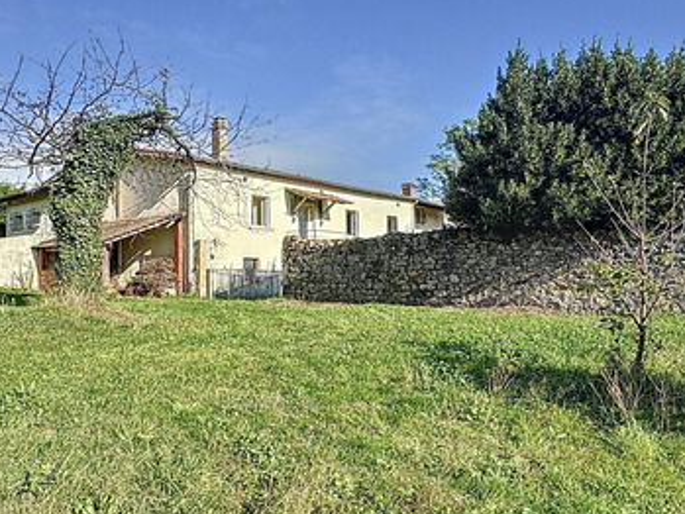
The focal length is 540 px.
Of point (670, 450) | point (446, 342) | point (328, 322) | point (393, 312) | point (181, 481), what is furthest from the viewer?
point (393, 312)

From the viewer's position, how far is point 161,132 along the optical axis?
37.2ft

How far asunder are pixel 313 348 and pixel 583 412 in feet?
11.0

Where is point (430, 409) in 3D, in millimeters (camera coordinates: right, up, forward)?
(689, -1250, 4476)

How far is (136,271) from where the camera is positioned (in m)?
18.5

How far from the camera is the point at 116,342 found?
729cm

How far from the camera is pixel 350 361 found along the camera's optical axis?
6074mm

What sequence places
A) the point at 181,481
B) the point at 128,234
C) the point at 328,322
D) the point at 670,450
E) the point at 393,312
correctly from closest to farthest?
the point at 181,481
the point at 670,450
the point at 328,322
the point at 393,312
the point at 128,234

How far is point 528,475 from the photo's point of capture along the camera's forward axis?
3207 millimetres

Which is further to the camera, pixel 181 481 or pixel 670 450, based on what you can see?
pixel 670 450

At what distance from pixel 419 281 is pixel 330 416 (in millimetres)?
12913

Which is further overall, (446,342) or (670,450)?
(446,342)

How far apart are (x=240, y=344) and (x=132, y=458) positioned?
13.4ft

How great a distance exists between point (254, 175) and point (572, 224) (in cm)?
1096

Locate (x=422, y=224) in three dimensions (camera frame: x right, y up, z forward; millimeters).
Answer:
(4107, 1697, 29826)

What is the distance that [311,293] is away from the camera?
63.6 ft

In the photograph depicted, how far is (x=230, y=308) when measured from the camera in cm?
1222

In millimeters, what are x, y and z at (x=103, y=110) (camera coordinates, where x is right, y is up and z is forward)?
(-4957, 2983, 10725)

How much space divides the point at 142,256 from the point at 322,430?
16823mm

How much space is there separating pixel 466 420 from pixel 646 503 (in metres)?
1.50

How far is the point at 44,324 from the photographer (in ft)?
27.3

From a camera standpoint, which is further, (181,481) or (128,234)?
(128,234)

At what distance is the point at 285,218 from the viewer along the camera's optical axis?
70.5 ft
